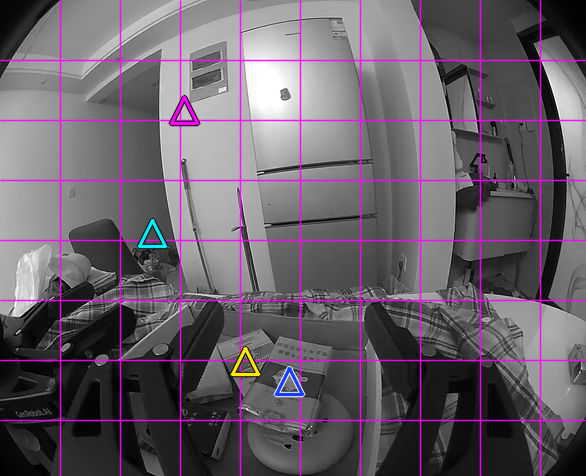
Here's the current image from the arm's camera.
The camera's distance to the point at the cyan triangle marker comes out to 286.5 cm.
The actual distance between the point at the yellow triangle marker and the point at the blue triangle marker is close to 6.3 cm.
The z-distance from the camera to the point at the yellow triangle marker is 19.8 cm.
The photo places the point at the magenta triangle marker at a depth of 138.4 cm.
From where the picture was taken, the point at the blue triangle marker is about 15.4 cm away.
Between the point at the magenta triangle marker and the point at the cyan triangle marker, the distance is 210.7 cm.
